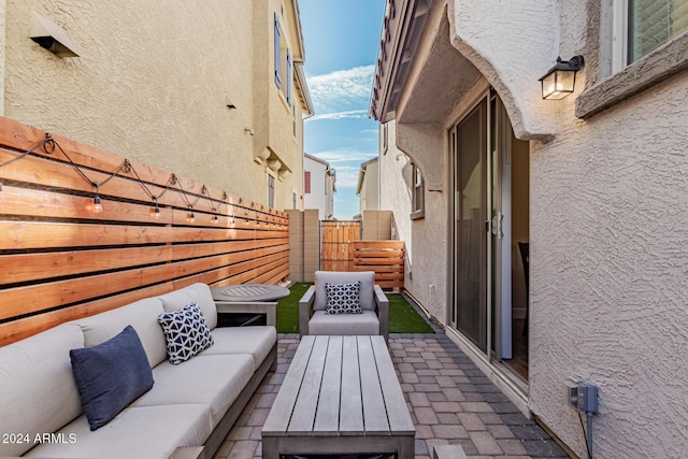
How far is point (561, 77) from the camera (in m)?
1.90
